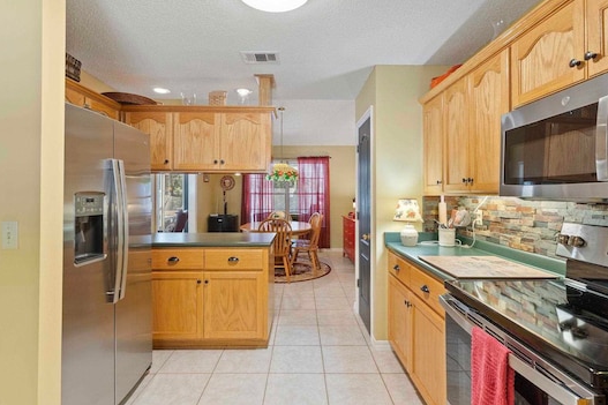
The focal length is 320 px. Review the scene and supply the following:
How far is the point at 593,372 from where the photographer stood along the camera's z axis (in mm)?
803

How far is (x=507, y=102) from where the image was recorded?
1.62m

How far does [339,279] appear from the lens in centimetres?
500

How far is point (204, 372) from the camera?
2.43 meters

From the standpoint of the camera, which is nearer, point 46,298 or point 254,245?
point 46,298

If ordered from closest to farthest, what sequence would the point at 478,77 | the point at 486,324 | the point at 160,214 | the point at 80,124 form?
the point at 486,324
the point at 80,124
the point at 478,77
the point at 160,214

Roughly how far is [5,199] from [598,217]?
8.51 ft

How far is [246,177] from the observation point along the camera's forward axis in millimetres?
7479

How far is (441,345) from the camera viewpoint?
171 cm

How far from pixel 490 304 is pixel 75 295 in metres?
1.85

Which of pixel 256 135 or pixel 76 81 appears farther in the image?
pixel 256 135

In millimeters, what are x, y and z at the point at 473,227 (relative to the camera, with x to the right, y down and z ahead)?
(1277, 187, 2444)

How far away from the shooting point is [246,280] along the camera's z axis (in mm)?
2749

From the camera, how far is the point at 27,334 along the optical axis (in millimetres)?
1388

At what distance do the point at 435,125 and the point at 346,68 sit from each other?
0.91 meters

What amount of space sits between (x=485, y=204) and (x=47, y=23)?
108 inches

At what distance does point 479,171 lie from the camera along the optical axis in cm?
186

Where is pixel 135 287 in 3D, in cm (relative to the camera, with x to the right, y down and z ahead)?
(-113, 57, 218)

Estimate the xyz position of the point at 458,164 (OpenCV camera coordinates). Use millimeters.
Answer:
(1003, -250, 2089)

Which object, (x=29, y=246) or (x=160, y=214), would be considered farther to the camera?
(x=160, y=214)

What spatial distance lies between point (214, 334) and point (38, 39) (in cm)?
231

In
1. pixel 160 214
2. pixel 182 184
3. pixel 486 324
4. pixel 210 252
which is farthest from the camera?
pixel 182 184

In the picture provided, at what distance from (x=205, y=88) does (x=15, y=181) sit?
2.21 m
